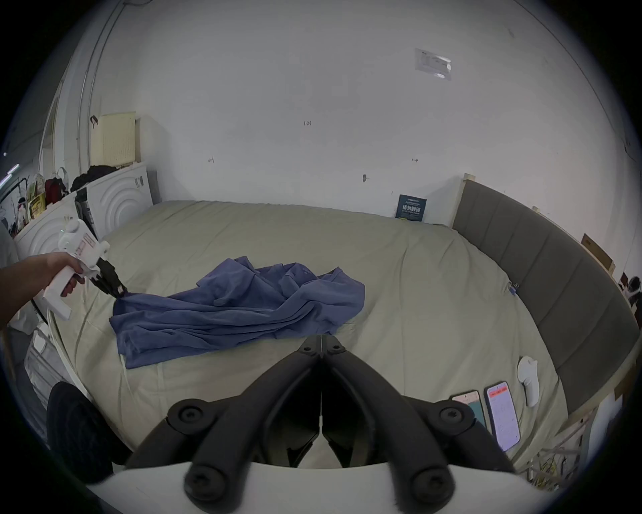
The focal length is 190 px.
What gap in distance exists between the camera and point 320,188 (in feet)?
3.400

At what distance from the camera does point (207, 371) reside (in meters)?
0.257

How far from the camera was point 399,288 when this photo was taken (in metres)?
0.474

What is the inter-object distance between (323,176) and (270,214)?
37.6cm

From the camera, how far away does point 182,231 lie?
67.7cm

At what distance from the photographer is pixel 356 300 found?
1.231ft

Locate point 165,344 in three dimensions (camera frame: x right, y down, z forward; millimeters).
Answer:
(-300, 168, 258)

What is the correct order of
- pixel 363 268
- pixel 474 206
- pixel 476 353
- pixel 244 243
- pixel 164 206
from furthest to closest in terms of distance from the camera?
pixel 164 206 > pixel 474 206 > pixel 244 243 > pixel 363 268 > pixel 476 353

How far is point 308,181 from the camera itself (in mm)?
1021

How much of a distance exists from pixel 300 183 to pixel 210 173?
63.4 cm

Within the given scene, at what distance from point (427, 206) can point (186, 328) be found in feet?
4.018

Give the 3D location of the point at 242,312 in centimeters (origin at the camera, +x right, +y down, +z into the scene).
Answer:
(-14.4, 10.1, 32.1)

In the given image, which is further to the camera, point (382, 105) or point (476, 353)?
point (382, 105)

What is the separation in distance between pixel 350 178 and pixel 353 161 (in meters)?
0.099

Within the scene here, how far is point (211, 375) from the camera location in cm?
25.3

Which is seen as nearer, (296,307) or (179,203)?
(296,307)

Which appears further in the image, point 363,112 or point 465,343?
point 363,112

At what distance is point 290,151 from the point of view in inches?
37.08

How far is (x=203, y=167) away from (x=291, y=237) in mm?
934

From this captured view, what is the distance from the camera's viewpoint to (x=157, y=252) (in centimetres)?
52.8

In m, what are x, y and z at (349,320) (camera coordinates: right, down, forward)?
(0.060, 0.133, 0.385)

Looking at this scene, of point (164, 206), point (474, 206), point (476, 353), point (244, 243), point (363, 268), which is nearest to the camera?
point (476, 353)

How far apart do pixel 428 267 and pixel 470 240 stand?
0.425 metres
